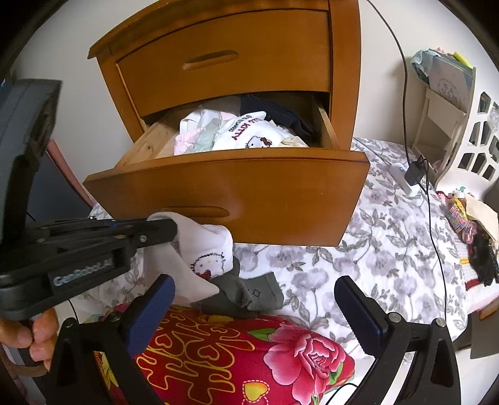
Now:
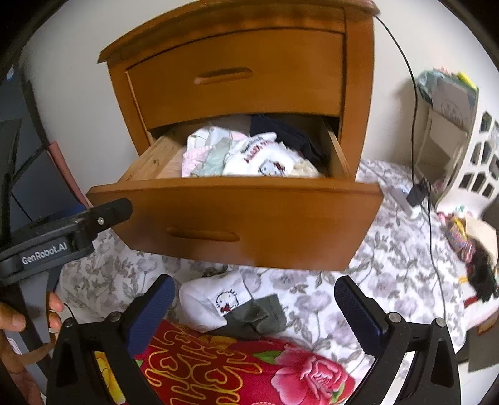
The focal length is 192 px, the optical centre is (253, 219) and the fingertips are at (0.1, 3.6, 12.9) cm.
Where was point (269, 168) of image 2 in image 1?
[256, 144]
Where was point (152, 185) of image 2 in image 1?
[144, 167]
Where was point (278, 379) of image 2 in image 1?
[271, 356]
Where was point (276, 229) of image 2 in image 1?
[264, 201]
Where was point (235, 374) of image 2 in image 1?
[227, 350]
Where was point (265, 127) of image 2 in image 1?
[255, 107]
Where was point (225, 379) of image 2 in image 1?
[218, 356]
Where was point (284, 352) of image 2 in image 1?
[278, 330]
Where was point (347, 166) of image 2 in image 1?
[336, 139]
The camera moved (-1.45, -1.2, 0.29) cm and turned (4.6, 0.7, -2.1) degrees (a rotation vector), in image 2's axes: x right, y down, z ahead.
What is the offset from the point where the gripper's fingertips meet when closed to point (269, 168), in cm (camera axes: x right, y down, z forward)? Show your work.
In image 1: (256, 144)
Lens distortion: small
With the camera's turn undone = (256, 144) rotated by (-4.6, -0.7, 2.1) degrees = (256, 161)
Shift in x = 256 - 269 = -13 px
Pixels from centre = 256 - 253 = 3 px
Depth = (focal length · move right - pixels from centre · move ahead) / shift = (192 · (-1.45) - 3 · 0.29) / (-13) = (-278.4 - 0.87) / (-13) = -279.27 / (-13) = 21.5 cm
Right of the camera = (x - centre x) · depth / focal length = (269 - 253) · 21.5 / 192 = 1.8 cm
Down from the camera = (y - centre y) · depth / focal length = (168 - 219) · 21.5 / 192 = -5.7 cm
Offset = (right, down, depth) - fingertips = (1.8, -5.7, 21.5) - (0.1, 3.6, 12.9) = (1.7, -9.3, 8.6) cm
Is that point where the fingertips would close? no
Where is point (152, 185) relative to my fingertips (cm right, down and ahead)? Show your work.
In image 1: (144, 167)
Lens distortion: too large to triangulate
Estimated depth ≈ 18.1 cm
Right of the camera ≈ -10.6 cm
Down from the camera ≈ -3.5 cm
Offset = (right, down, depth) - fingertips = (-10.6, -3.5, 18.1) - (0.1, 3.6, 12.9) = (-10.7, -7.1, 5.2) cm
Is that point where the fingertips would close? no
